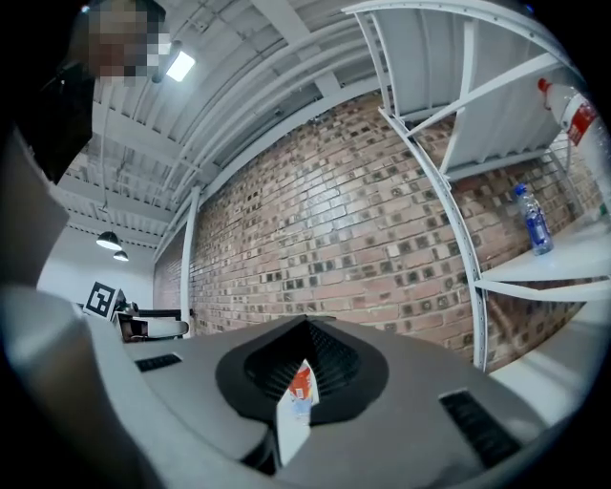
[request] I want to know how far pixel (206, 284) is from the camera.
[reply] Around 133.7 cm.
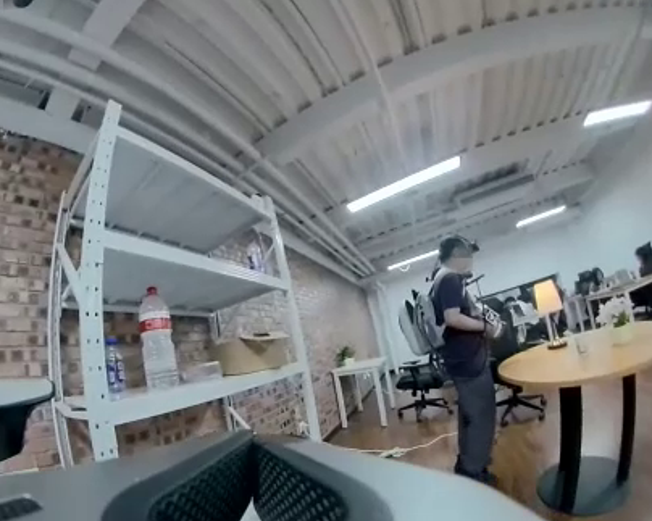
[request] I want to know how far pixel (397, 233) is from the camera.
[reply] Around 475.4 cm.
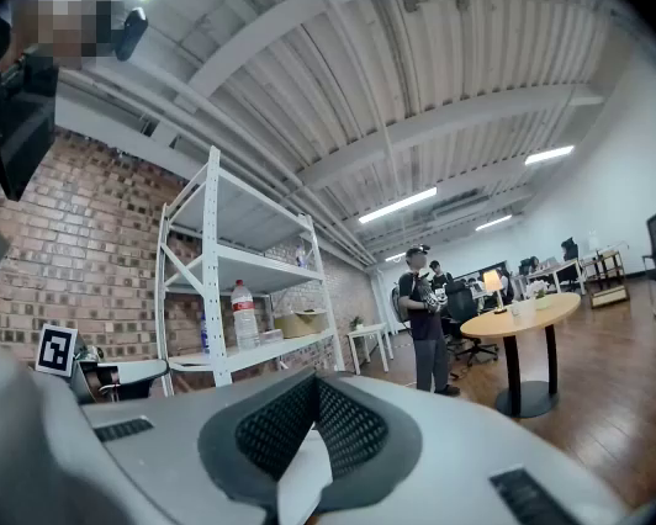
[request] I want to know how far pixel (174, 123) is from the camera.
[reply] Around 95.9 cm.
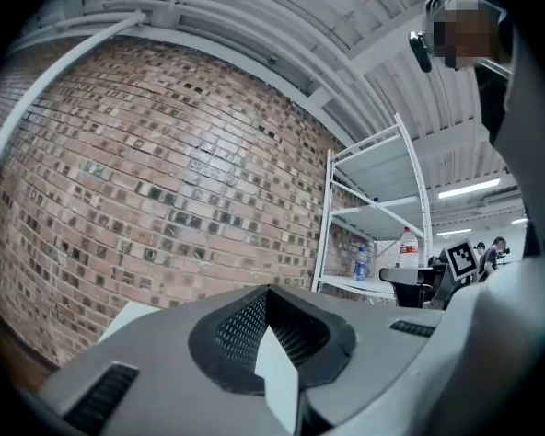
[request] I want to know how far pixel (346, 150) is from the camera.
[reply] Around 91.6 cm.
